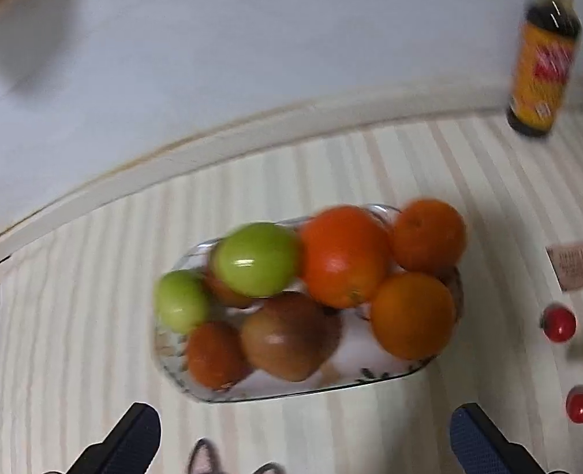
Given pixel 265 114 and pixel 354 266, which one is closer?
pixel 354 266

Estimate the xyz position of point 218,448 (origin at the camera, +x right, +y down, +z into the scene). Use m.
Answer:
(-0.066, 0.180, 0.261)

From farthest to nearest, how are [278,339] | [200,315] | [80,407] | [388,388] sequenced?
[80,407]
[200,315]
[388,388]
[278,339]

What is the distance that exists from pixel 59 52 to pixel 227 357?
351 mm

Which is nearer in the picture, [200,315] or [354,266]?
[354,266]

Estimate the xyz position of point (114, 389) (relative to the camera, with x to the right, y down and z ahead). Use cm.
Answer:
(-19.1, 15.3, 31.5)

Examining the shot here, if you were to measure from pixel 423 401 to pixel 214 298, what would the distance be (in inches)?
7.59

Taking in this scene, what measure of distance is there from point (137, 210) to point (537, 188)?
48.6cm

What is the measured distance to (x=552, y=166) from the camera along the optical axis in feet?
1.080

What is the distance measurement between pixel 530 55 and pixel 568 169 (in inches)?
5.63

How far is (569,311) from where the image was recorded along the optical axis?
0.741ft

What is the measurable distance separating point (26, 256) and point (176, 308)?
16.08 inches

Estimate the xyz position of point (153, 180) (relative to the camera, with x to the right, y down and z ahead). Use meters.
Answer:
(-0.184, -0.082, 0.448)

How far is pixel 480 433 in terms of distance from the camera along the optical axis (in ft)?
0.250

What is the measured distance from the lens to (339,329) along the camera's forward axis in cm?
28.6

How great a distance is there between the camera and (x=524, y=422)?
210 millimetres

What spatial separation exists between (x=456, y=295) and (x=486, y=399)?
0.296 feet

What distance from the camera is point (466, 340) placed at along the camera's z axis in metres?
0.261

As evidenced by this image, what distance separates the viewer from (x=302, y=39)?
0.326m

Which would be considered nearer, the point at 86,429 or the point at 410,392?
the point at 410,392

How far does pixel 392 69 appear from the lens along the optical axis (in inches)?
14.27

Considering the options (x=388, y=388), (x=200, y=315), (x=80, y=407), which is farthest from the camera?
(x=80, y=407)

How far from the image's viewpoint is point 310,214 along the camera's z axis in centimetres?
36.5
